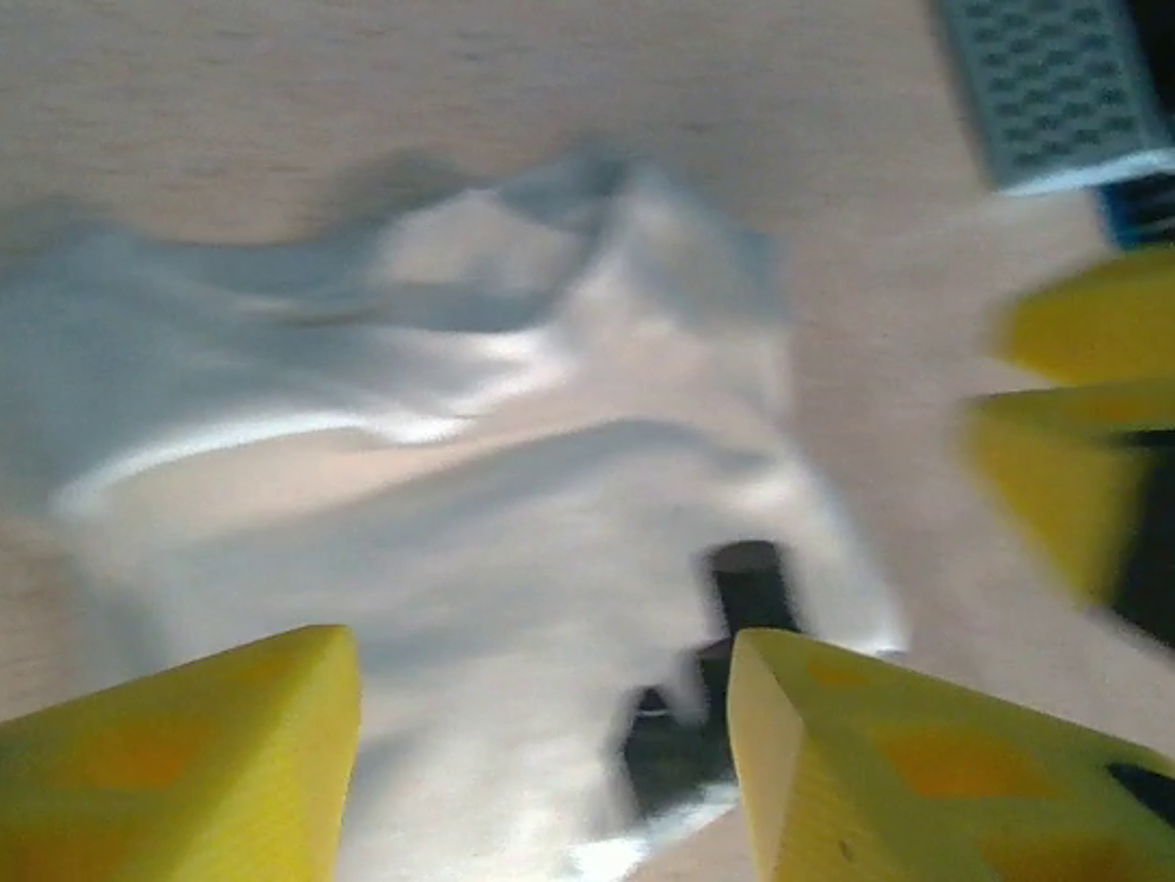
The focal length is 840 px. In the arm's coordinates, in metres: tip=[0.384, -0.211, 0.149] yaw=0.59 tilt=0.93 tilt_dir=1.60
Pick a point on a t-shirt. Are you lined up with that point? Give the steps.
T-shirt: pixel (467, 474)
Going straight down, the gripper lands at: (216, 629)
Offset right in the image ~ 0.045 m
Offset up in the image ~ 0.037 m
Image right, in the arm's axes = (cos(yaw), sin(yaw)) = (cos(0.59), sin(0.59)) = (0.831, 0.556)
Image up, in the arm's axes = (-sin(yaw), cos(yaw)) = (-0.556, 0.831)
Move = offset right * image right + offset up * image up = 0.045 * (0.831, 0.556) + 0.037 * (-0.556, 0.831) = (0.017, 0.056) m
Goal = tip + move = (0.384, -0.211) + (0.017, 0.056) = (0.401, -0.155) m
Length of the move = sqrt(0.017**2 + 0.056**2) = 0.059 m
Lined up (within 0.02 m)? 0.059 >= 0.02, so no
